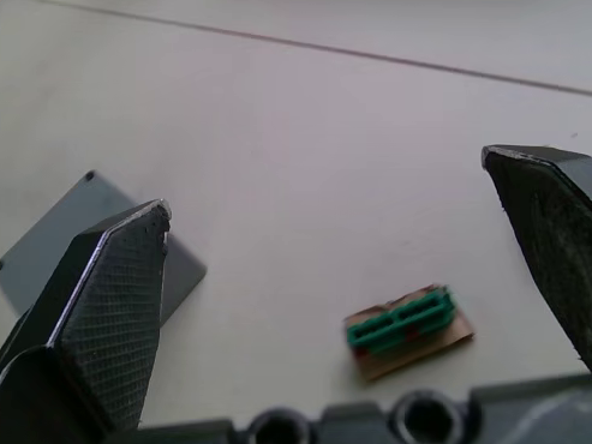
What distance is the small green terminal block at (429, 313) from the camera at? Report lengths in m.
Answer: ~0.184 m
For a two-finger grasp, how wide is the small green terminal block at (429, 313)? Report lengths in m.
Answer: ~0.014 m
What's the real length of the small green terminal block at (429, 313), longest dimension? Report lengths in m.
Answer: ~0.044 m
